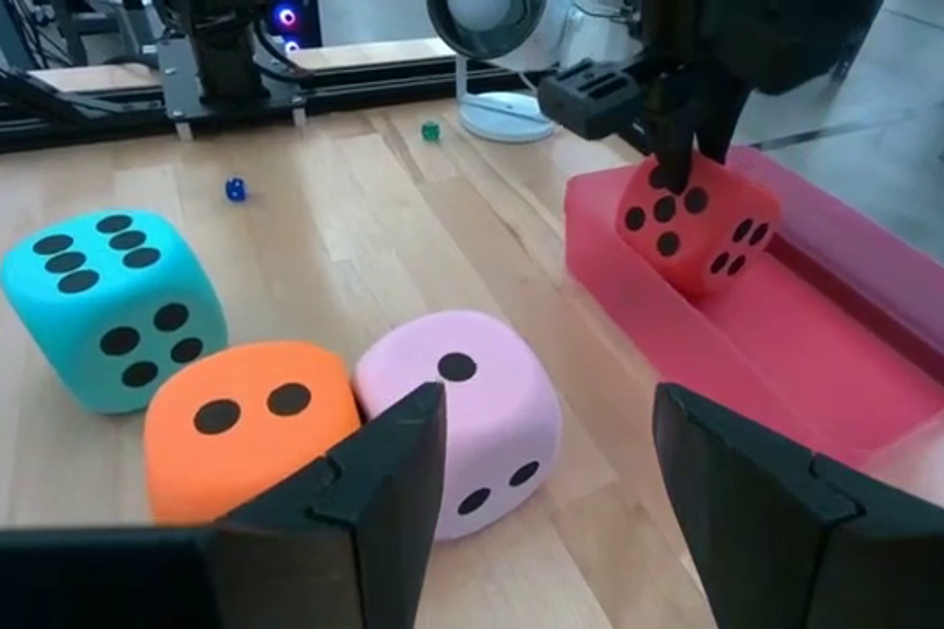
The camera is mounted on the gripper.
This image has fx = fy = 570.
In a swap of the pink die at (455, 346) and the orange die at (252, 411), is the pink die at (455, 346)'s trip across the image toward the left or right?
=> Left
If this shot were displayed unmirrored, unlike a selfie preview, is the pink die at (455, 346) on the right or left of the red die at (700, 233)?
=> Left
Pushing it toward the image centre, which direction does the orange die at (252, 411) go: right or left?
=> Right
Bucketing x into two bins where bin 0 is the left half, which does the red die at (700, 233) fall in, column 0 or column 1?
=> Column 1
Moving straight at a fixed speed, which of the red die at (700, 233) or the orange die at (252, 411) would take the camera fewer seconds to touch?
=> The orange die
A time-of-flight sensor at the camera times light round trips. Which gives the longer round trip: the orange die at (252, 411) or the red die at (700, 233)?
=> The red die
